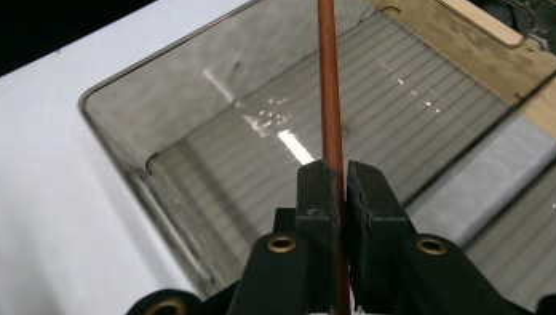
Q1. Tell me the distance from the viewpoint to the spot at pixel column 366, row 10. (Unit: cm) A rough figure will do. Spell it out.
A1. thirty centimetres

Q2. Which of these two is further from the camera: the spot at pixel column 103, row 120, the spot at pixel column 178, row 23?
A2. the spot at pixel column 178, row 23

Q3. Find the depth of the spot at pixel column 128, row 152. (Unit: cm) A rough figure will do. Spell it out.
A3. twenty-three centimetres

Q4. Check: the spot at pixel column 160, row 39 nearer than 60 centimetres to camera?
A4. yep

